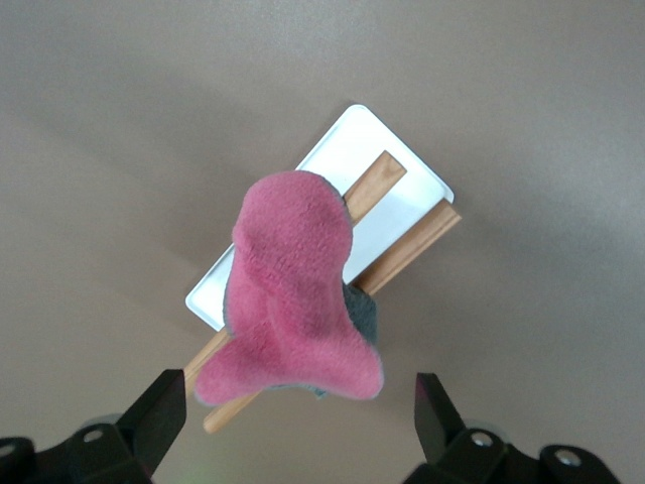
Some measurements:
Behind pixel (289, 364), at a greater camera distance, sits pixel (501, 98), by 9.4 cm.
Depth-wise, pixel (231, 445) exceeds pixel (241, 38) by 15.8 cm.
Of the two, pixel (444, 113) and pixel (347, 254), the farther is pixel (444, 113).
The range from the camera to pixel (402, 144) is 28.8 cm.
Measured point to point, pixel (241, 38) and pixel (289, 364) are 23.3 cm apart.
